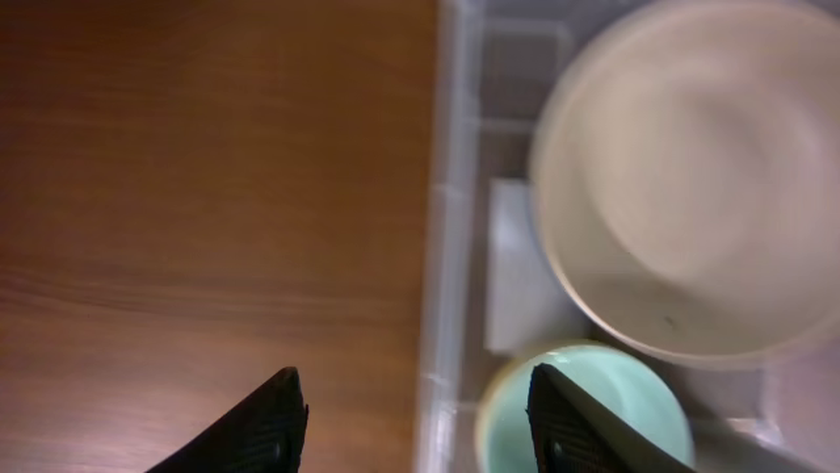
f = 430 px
Q: How far should you strafe to line up with the white bowl near [687, 157]? (Unit: inches) Roughly is fine.
A: It's 7 in right.
Q: After a 10 in push forward along its pointing axis, is the end effector still shy of the white bowl near [687, 157]?
A: No.
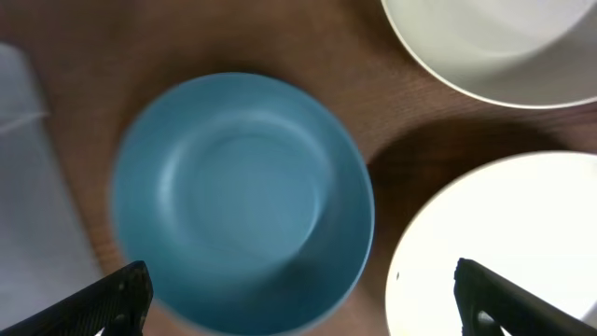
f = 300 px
Q: How far should you strafe to line up with the white bowl near [508, 49]? (Unit: inches) Roughly is fine.
A: It's 6 in right.
Q: After a 10 in push forward along its pointing axis, is the end effector still shy of the white bowl near [508, 49]?
A: No.
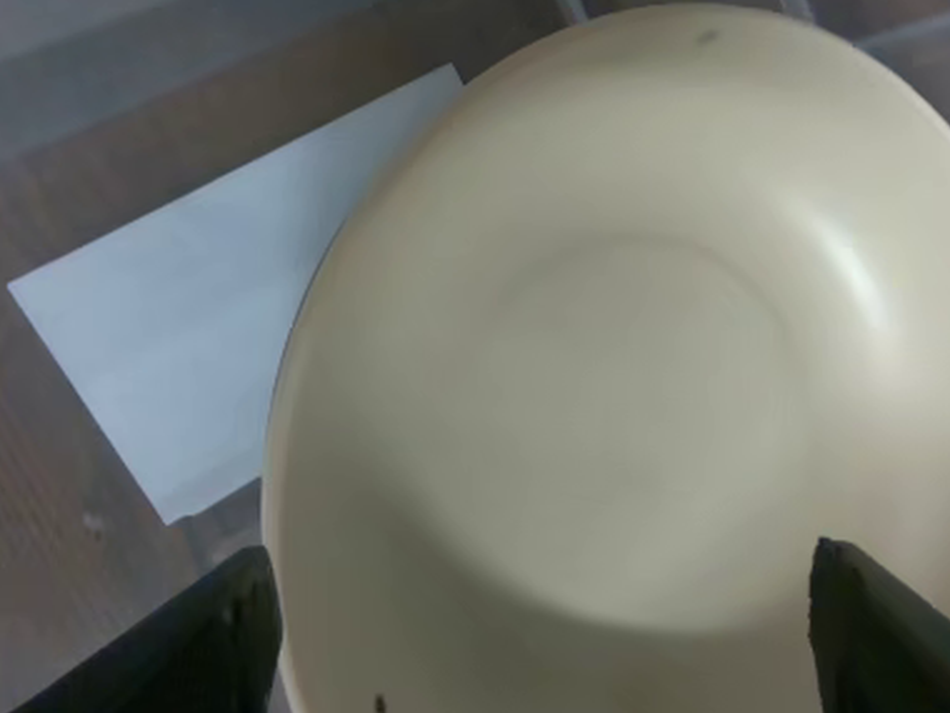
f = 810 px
Q: After a 2.4 in push forward along its pointing axis, is the end effector still shy of the white bowl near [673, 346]?
A: Yes.
